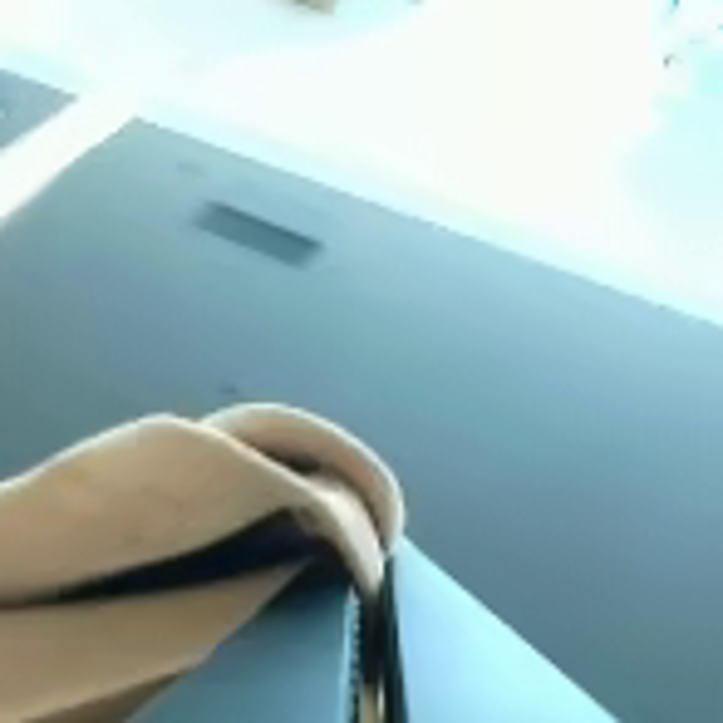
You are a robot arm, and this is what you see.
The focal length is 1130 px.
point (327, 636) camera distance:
12.8 cm
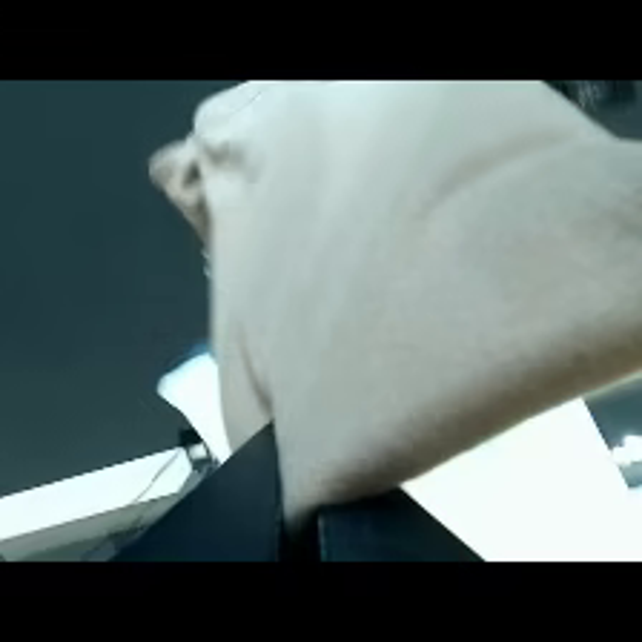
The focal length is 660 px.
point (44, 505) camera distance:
49.6 cm
